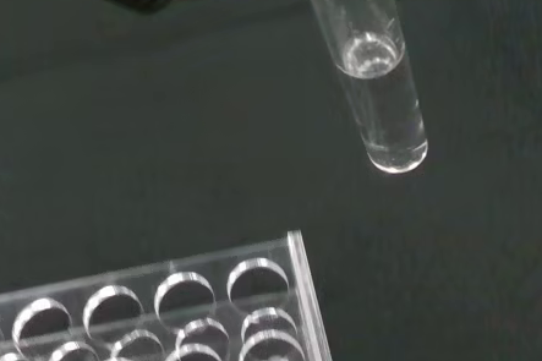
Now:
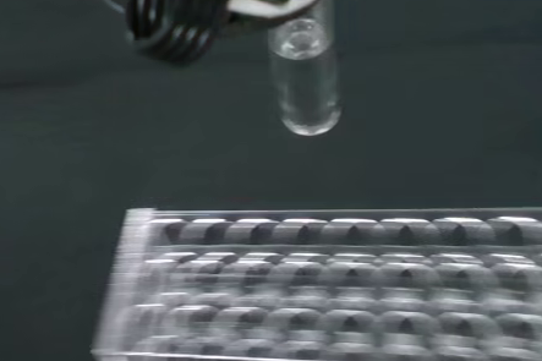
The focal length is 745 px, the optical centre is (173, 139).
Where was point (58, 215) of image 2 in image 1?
out of view
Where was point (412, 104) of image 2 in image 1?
[69, 135]
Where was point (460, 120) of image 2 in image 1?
[121, 147]
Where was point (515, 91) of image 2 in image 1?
[183, 100]
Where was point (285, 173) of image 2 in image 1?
out of view
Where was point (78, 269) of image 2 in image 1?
out of view
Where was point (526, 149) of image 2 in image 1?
[193, 173]
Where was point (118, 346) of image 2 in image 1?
out of view
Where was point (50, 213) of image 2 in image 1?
out of view
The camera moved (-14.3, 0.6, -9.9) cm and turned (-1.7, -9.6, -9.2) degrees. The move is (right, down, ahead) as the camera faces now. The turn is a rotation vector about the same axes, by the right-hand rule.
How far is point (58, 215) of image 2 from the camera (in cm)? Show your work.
Same point in image 1: out of view, so can't triangulate
Depth ≈ 50.0 cm
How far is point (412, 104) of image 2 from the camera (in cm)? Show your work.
Same point in image 1: (69, 135)
Lens distortion: small
Corrected for the turn = (69, 135) rotated by (1.7, 9.6, 9.2) degrees = (198, 107)
Disparity in x = 198 - 412 = -214 px
Pixels from centre = 198 - 173 = 25 px
Depth = (focal length · move right - pixels from centre · move ahead) / disparity = (745 · (-14.3) - 25 · (-9.9)) / (-214) = (-10653.5 - (-247.5)) / (-214) = -10406 / (-214) = 48.6 cm
